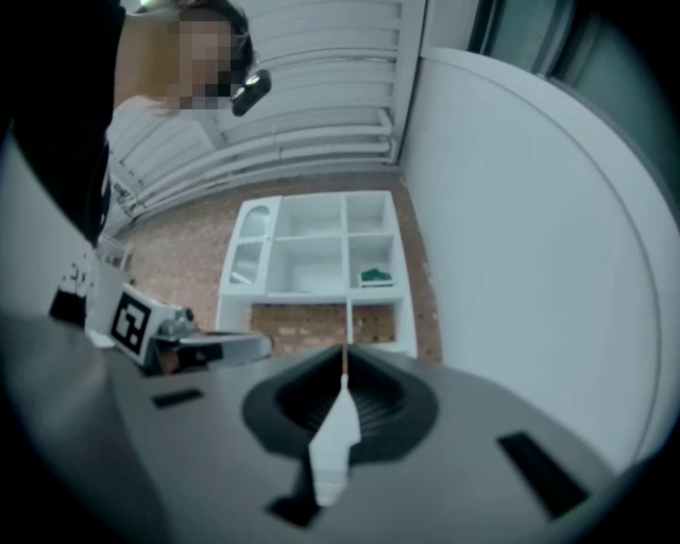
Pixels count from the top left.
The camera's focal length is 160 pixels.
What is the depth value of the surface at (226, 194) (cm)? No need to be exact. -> 146 cm.
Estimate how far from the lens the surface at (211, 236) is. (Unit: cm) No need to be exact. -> 126 cm.
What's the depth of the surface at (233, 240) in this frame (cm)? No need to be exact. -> 85 cm.
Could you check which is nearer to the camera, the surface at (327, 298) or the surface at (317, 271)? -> The surface at (327, 298).
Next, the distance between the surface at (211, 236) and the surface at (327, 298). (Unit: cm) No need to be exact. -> 135 cm.
